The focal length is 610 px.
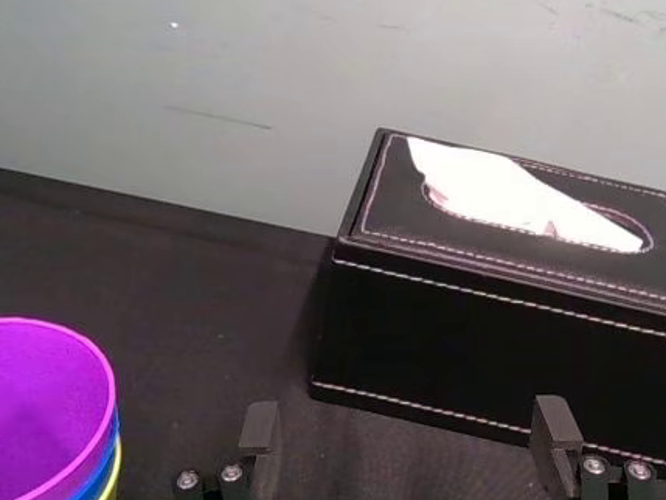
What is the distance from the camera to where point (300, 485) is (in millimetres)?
261

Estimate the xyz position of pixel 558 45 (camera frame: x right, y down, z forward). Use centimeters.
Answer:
(21.1, -19.1, 56.4)

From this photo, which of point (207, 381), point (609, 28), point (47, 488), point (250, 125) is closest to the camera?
point (47, 488)

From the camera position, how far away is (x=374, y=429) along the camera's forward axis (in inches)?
11.46

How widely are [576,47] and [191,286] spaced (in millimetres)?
425

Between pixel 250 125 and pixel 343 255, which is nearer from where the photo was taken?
pixel 343 255

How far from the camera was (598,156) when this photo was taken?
24.11 inches

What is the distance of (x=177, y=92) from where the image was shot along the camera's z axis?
0.668 meters

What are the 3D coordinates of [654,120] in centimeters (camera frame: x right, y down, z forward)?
(31.4, -12.7, 58.2)

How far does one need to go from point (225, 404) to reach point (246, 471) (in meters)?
0.141

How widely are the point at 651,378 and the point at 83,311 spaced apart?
28.2 cm

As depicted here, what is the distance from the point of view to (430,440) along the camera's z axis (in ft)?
0.950

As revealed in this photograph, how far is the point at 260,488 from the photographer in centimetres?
15.3

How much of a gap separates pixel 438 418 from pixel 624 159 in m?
0.438

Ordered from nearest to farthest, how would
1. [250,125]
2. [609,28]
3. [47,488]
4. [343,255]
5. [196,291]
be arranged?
[47,488], [343,255], [196,291], [609,28], [250,125]

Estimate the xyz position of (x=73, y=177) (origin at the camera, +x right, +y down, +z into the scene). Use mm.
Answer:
(-309, -86, 751)

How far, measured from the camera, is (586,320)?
244mm

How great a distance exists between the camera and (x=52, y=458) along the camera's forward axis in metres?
0.197

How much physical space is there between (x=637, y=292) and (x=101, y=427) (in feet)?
0.683

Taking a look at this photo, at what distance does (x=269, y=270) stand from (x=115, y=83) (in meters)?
0.401

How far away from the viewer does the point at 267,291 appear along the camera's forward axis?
1.201ft

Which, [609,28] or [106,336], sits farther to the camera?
[609,28]

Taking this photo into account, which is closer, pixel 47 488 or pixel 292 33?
pixel 47 488
